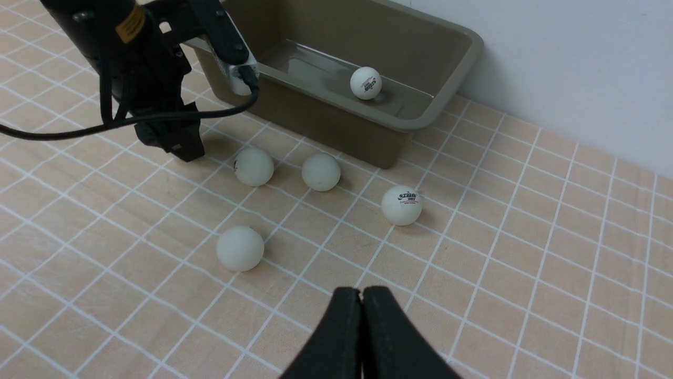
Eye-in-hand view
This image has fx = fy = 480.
- Find the true width of the matte white plastic ball at x=239, y=242.
[1] 1.8 centimeters
[2] 3.9 centimeters
- [2] 3.9 centimeters
- Judging from the image, how far is the matte white plastic ball at x=239, y=242 from the olive-green rectangular plastic box at x=314, y=38?
[1] 38.0 centimeters
[2] 26.8 centimeters
- [1] 38.0 centimeters
- What's the z-distance of the matte white plastic ball at x=239, y=242 from the camera?
[1] 40.2 centimeters
[2] 22.2 centimeters
[3] 6.8 centimeters
[4] 12.3 centimeters
- [1] 40.2 centimeters
- What's the z-distance of the olive-green rectangular plastic box at x=314, y=38 from the camera?
[1] 40.7 centimeters
[2] 67.3 centimeters
- [2] 67.3 centimeters
